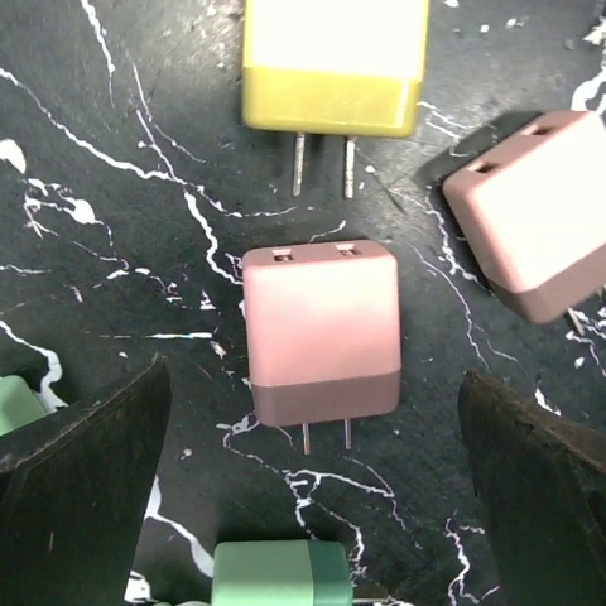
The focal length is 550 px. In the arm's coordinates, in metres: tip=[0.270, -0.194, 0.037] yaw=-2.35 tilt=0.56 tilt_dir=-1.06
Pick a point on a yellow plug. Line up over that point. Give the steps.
Yellow plug: pixel (333, 51)
Where the gripper would land: (309, 373)
Gap right in the image ≈ 0.005 m
Gap up in the image ≈ 0.080 m
Image right, in the arm's axes = (cos(yaw), sin(yaw)) = (cos(-2.35), sin(-2.35)) = (-0.703, -0.711)
Image up, in the arm's axes = (-sin(yaw), cos(yaw)) = (0.711, -0.703)
Move = gap right × image right + gap up × image up = 0.005 × (-0.703, -0.711) + 0.080 × (0.711, -0.703) = (0.053, -0.060) m
New position = tip + move = (0.270, -0.194) + (0.053, -0.060) = (0.323, -0.254) m
Length of the move = √(0.053² + (-0.060)²) = 0.080 m
Lined up before moving (within 0.02 m)? 0.080 ≥ 0.02, so no
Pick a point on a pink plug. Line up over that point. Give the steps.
Pink plug: pixel (318, 287)
Where the gripper would land: (309, 373)
Gap right in the image ≈ 0.002 m
Gap up in the image ≈ 0.025 m
Image right, in the arm's axes = (cos(yaw), sin(yaw)) = (cos(-2.35), sin(-2.35)) = (-0.703, -0.711)
Image up, in the arm's axes = (-sin(yaw), cos(yaw)) = (0.711, -0.703)
Move = gap right × image right + gap up × image up = 0.002 × (-0.703, -0.711) + 0.025 × (0.711, -0.703) = (0.016, -0.019) m
New position = tip + move = (0.270, -0.194) + (0.016, -0.019) = (0.286, -0.213) m
Length of the move = √(0.016² + (-0.019)²) = 0.025 m
Lined up before moving (within 0.02 m)? 0.025 ≥ 0.02, so no
